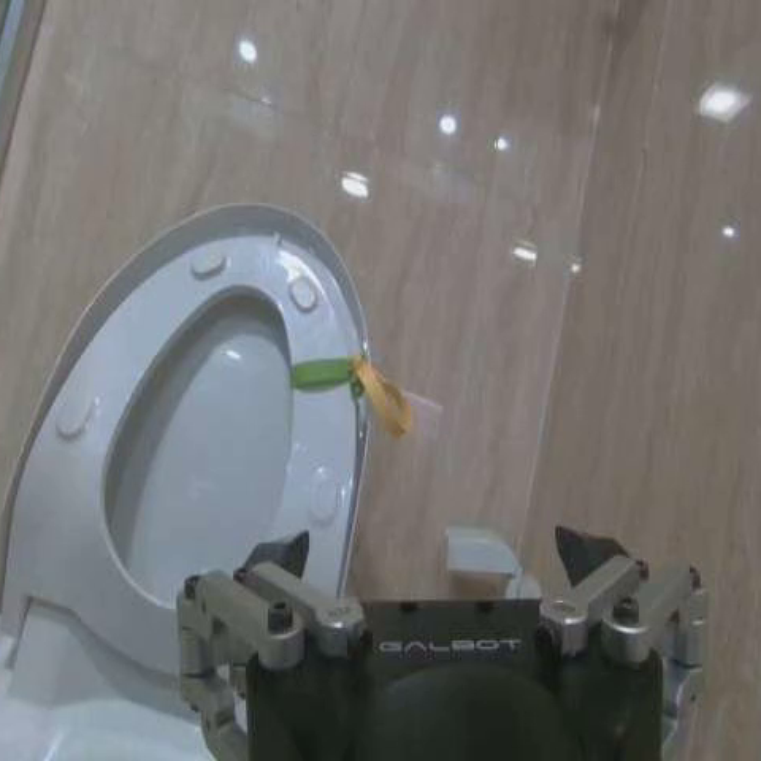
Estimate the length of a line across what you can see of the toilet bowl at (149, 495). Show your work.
True span ≈ 37.2 cm
Opposite edges: (22, 460), (348, 550)
Apparent span = √((348 - 22)² + (550 - 460)²) = 338 px
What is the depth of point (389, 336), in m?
0.97
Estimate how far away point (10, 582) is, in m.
0.58
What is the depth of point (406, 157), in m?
0.98
